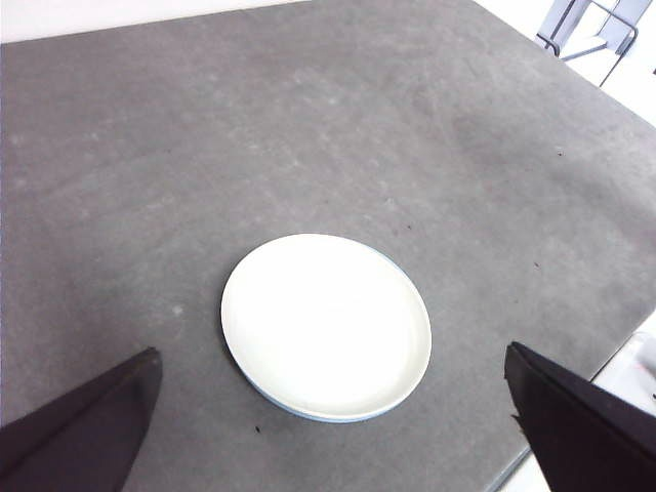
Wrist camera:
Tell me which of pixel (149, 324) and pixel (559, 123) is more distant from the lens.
Pixel (559, 123).
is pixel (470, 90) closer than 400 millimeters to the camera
No.
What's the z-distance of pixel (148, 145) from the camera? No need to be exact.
575 millimeters.
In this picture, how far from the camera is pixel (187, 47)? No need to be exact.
722 millimeters.
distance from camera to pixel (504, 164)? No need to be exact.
706 millimeters.
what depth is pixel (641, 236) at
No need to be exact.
668 millimeters.
